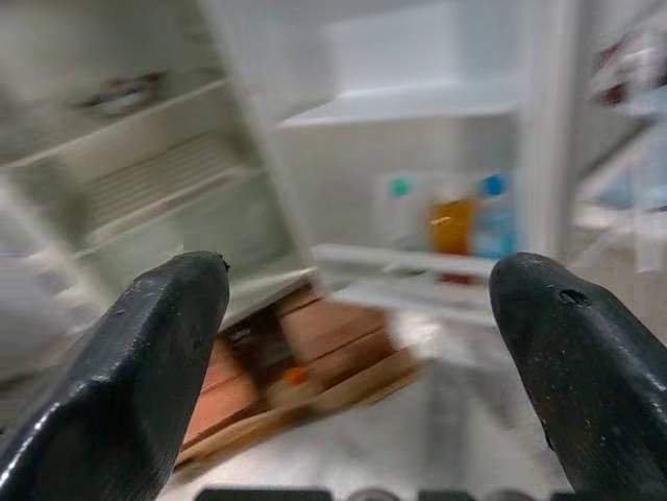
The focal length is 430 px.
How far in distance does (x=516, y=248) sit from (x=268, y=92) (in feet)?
1.27

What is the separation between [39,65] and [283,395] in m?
0.85

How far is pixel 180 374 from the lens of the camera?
0.242ft

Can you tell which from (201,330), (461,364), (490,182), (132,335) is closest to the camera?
(132,335)

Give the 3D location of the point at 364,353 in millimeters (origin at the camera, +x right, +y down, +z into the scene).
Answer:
(60, 218, 910)

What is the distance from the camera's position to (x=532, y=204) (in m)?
0.49

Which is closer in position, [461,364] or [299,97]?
[299,97]

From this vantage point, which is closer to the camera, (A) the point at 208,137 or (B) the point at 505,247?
(B) the point at 505,247

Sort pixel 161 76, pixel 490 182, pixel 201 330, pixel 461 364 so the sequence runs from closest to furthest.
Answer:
pixel 201 330 < pixel 490 182 < pixel 161 76 < pixel 461 364

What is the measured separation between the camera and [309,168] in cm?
65.2

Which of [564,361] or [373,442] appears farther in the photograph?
[373,442]

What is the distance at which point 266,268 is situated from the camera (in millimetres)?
951

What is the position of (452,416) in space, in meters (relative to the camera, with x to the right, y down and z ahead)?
(0.238, 0.337, 0.865)

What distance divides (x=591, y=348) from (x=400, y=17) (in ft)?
1.68

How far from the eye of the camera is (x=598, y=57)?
17.52 inches

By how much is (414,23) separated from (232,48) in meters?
0.22

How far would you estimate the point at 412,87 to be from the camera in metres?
0.53

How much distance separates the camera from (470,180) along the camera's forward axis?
589 mm

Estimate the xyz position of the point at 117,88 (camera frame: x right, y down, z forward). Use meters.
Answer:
(-0.390, -0.290, 0.757)

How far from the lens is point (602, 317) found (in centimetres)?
6.7

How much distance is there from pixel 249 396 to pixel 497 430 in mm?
516

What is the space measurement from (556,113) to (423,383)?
2.180 ft

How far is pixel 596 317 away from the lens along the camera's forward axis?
0.222ft
